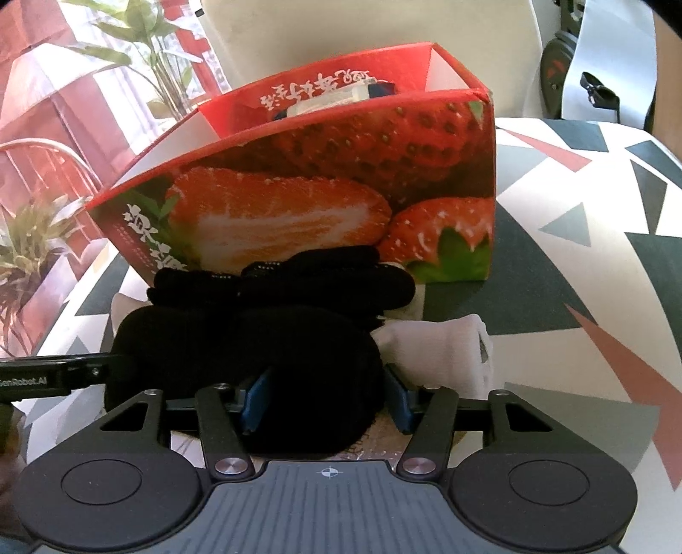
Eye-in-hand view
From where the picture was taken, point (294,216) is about 0.187 m away.
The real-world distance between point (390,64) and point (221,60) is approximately 0.715 m.
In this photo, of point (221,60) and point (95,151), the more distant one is point (221,60).
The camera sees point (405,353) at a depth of 0.137 m.
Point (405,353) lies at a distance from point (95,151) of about 0.647 m.
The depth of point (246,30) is 0.306 m.
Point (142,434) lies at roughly 0.062 m from the camera.
